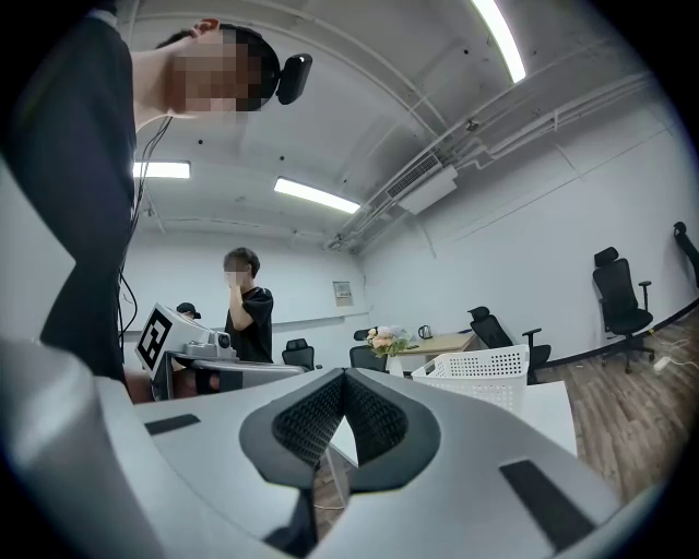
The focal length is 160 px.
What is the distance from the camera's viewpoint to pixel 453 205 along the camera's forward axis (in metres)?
2.397

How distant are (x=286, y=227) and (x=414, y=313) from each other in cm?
281.4

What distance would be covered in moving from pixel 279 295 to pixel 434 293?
2691 millimetres

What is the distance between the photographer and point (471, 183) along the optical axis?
2119mm

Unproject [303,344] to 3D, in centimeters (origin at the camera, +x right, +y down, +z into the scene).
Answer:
(-69.3, 94.3, 248.7)

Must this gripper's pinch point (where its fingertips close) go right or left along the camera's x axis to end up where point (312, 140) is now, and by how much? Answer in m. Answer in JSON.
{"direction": "left", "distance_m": 0.431}

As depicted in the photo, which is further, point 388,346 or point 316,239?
point 316,239

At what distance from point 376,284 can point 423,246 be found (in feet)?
4.380

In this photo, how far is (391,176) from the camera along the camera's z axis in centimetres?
252.3

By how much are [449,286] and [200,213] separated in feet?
13.529

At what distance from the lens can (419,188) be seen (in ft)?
6.992

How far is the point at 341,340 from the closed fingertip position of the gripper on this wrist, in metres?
3.270

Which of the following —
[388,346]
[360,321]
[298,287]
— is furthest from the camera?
[360,321]

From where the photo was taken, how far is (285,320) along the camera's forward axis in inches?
104.47

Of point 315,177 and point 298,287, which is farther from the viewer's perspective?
point 298,287

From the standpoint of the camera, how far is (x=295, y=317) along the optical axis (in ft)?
9.102

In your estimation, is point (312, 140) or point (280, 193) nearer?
point (312, 140)

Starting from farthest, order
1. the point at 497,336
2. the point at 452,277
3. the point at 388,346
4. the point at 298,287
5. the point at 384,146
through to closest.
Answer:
the point at 298,287 > the point at 452,277 > the point at 384,146 > the point at 497,336 > the point at 388,346

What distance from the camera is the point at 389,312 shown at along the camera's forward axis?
11.125ft

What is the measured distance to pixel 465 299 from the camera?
2.276 metres

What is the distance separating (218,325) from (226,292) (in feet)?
1.725

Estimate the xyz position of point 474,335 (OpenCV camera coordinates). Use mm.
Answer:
(1662, 661, 1787)

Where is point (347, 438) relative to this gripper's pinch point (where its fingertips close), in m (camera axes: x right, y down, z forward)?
(0.011, 0.530, 0.386)

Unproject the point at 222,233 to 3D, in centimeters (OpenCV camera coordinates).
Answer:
(-215.4, -90.0, 239.2)

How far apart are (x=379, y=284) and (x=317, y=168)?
255.8cm

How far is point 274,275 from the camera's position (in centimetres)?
277.2

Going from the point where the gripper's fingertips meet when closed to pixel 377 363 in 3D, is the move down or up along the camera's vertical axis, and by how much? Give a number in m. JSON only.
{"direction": "down", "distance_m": 0.843}
